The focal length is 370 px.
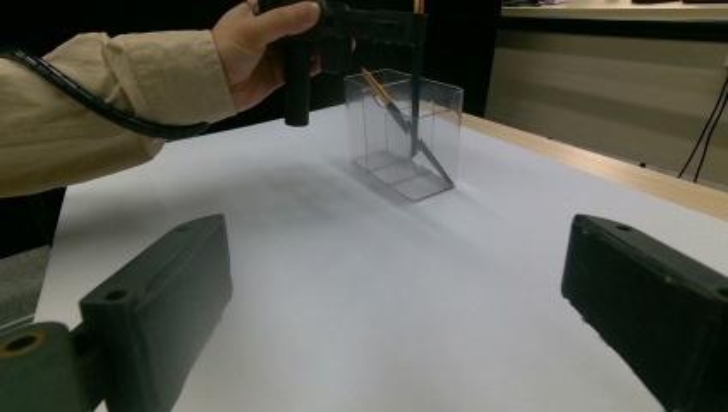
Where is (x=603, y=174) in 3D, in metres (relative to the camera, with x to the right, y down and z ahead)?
(0.277, -0.036, 0.427)

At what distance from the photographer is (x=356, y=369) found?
0.685 feet

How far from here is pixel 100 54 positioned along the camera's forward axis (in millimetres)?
297

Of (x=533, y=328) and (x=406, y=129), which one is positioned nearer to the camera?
(x=533, y=328)

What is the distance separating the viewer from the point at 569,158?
465 millimetres

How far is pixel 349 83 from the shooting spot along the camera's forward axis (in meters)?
0.40

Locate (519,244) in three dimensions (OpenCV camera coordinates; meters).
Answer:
(0.124, 0.031, 0.295)

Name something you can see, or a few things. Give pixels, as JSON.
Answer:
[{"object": "clear plastic box", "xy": [404, 143]}]

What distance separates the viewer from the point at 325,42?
0.34 m

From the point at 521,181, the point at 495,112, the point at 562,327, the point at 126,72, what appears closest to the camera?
the point at 562,327

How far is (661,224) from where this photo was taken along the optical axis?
30.7 centimetres

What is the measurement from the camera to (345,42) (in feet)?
1.09

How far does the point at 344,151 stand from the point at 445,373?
0.33 m

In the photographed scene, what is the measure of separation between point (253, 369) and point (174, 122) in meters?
0.22

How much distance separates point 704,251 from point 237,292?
346 mm

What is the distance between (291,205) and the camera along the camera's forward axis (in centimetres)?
37.3

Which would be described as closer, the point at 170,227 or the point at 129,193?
the point at 170,227

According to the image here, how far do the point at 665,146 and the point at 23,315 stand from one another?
2155mm
